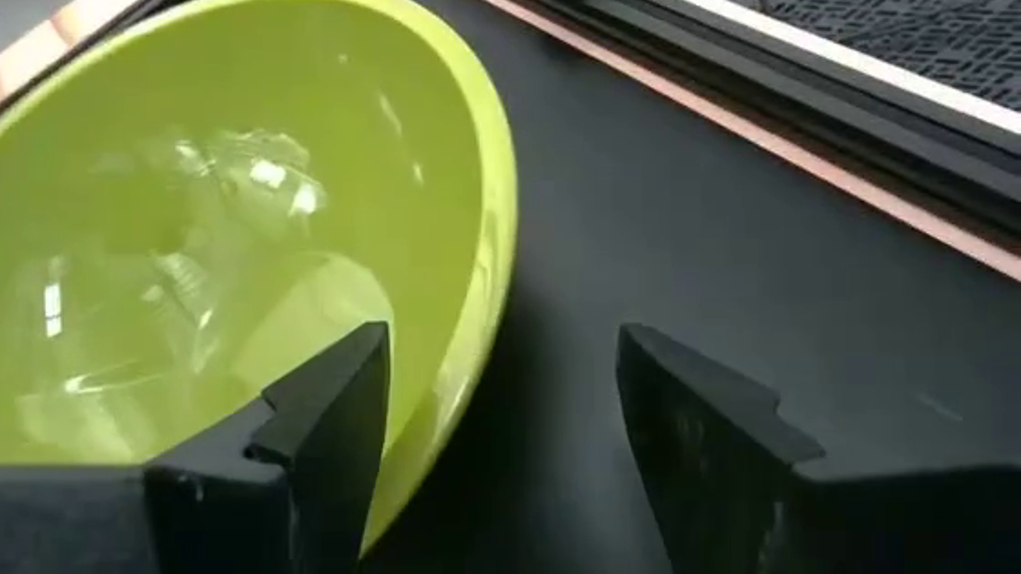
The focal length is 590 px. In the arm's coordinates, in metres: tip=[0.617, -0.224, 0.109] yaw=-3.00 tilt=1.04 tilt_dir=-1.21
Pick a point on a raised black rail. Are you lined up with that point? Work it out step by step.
Raised black rail: pixel (730, 82)
Where the gripper would land if it went straight down: (575, 473)
Offset right in the image ≈ 0.081 m
Offset up in the image ≈ 0.146 m
Image right, in the arm's axes = (cos(yaw), sin(yaw)) = (cos(-3.00), sin(-3.00)) = (-0.990, -0.141)
Image up, in the arm's axes = (-sin(yaw), cos(yaw)) = (0.141, -0.990)
Move = offset right × image right + offset up × image up = 0.081 × (-0.990, -0.141) + 0.146 × (0.141, -0.990) = (-0.060, -0.156) m
New position = tip + move = (0.617, -0.224) + (-0.060, -0.156) = (0.557, -0.380) m
Length of the move = √((-0.060)² + (-0.156)²) = 0.167 m
Lined up (within 0.02 m)? 0.167 ≥ 0.02, so no
